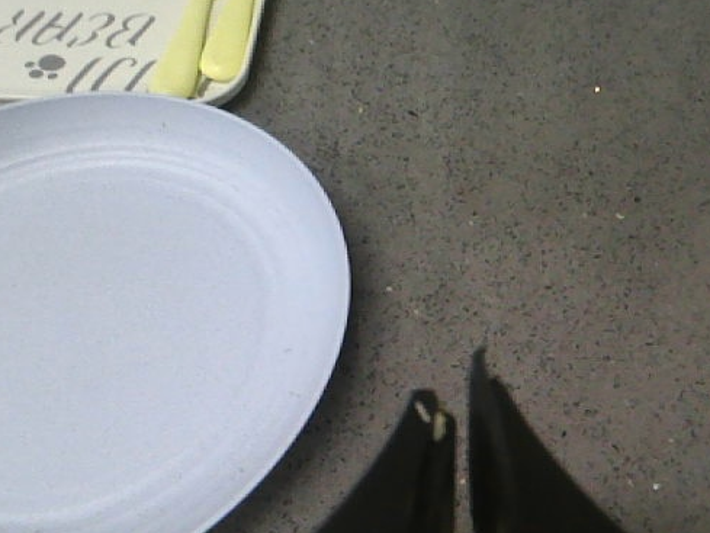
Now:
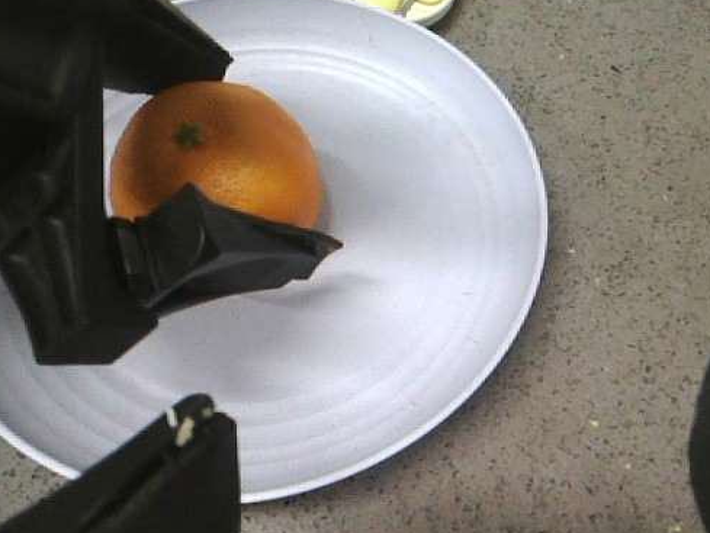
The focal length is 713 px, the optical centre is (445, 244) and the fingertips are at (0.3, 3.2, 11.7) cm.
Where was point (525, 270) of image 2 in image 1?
[336, 317]
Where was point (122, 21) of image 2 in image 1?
out of view
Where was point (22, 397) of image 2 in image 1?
out of view
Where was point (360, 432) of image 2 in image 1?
[188, 511]
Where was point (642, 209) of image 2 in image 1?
[451, 237]
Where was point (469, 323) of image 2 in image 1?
[291, 378]
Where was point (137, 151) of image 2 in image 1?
out of view
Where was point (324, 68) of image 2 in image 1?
[123, 160]
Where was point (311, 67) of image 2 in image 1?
[109, 161]
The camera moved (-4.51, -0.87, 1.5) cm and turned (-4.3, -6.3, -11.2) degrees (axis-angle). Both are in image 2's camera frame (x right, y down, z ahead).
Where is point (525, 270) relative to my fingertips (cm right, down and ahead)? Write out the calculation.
Match in image 1: (336, 317)
Lens distortion: small
Without the rotation = (336, 317) rotated by (4.3, 6.3, 11.2) degrees = (408, 248)
Parallax in x = 408 - 525 = -117 px
Pixels from centre = 408 - 445 = -37 px
Depth = (focal length * move right - pixels from centre * move ahead) / parallax = (713 * (-4.51) - (-37) * 1.5) / (-117) = (-3215.63 - (-55.5)) / (-117) = -3160.13 / (-117) = 27.0 cm
Right of the camera = (x - centre x) * depth / focal length = (525 - 445) * 27.0 / 713 = 3.0 cm
Down from the camera = (y - centre y) * depth / focal length = (270 - 244) * 27.0 / 713 = 1.0 cm
From the fingertips = (right, down, depth) - fingertips = (3.0, 1.0, 27.0) - (0.3, 3.2, 11.7) = (2.7, -2.2, 15.3) cm
Between the fingers? no
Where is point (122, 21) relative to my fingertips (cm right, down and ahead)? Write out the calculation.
Match in image 1: out of view, so can't triangulate
Depth by eye: about 23.2 cm
Right of the camera = (x - centre x) * depth / focal length = (122 - 445) * 23.2 / 713 = -10.5 cm
Down from the camera = (y - centre y) * depth / focal length = (21 - 244) * 23.2 / 713 = -7.3 cm
From the fingertips = (right, down, depth) - fingertips = (-10.5, -7.3, 23.2) - (0.3, 3.2, 11.7) = (-10.8, -10.5, 11.5) cm
Between the fingers? no
